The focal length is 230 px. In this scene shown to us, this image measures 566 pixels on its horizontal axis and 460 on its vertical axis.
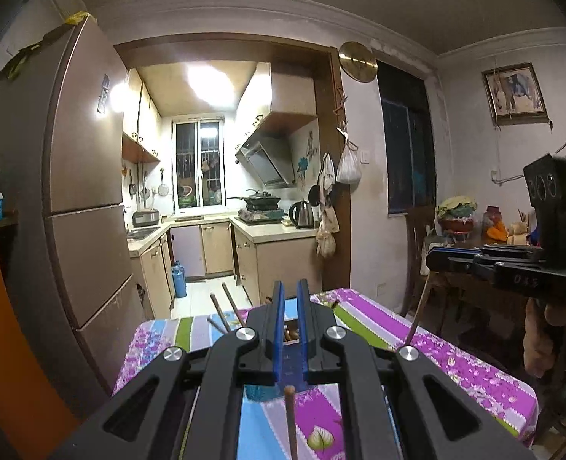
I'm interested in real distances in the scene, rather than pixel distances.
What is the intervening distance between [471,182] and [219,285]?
9.805ft

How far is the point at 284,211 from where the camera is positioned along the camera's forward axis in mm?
2319

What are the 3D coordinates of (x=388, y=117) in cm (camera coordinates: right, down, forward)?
(83.1, -90.3, 157.4)

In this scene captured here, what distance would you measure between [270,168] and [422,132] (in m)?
1.56

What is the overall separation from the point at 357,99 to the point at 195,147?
252.7cm

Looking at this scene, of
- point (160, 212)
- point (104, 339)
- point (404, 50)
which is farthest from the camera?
point (160, 212)

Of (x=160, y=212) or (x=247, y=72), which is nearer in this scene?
(x=247, y=72)

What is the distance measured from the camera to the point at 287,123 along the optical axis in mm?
1803

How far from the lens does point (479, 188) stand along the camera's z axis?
1.56 meters

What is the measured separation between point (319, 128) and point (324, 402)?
1.65m

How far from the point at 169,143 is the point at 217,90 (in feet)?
3.65

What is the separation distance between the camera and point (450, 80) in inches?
60.25

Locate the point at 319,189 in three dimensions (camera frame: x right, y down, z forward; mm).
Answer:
(241, -268, 1509)

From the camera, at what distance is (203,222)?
281.5 cm

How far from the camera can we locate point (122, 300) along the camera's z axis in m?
0.79

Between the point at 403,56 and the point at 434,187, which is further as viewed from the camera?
the point at 434,187

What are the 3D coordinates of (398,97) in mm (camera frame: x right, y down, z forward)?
(988, -1157, 1614)

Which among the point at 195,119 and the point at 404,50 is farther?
the point at 195,119

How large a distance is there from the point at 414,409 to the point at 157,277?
6.481ft

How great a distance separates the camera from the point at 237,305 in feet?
7.21

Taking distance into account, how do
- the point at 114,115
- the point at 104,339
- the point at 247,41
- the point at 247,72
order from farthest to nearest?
the point at 247,72, the point at 247,41, the point at 114,115, the point at 104,339

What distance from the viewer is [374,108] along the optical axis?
56.55 inches

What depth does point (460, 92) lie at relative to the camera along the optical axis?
4.848 feet
